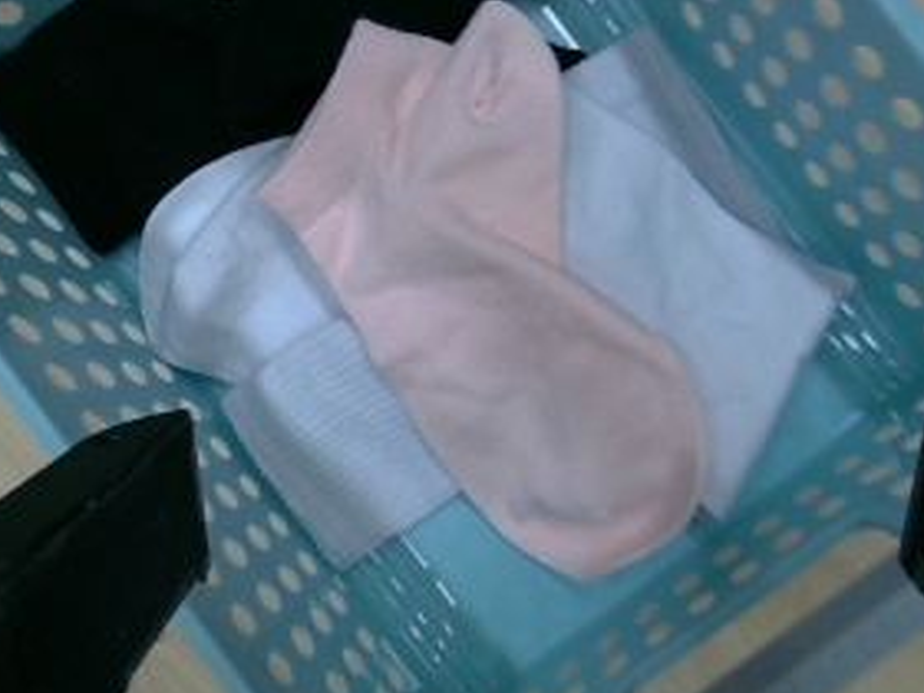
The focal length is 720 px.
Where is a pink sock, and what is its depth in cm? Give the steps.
Position in the image: (414, 189)
Opposite edges: (351, 43), (678, 531)
Size in the image = √((678 - 351)² + (531 - 43)²) = 587 px
True size ≈ 16.8 cm
Distance = focal length × true size / size in the image = 720 × 16.8 / 587 = 20.6 cm
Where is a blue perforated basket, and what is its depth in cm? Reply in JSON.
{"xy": [433, 664], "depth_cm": 23.7}
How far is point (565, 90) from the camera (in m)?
0.21
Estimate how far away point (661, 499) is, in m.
0.21
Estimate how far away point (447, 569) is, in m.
0.24
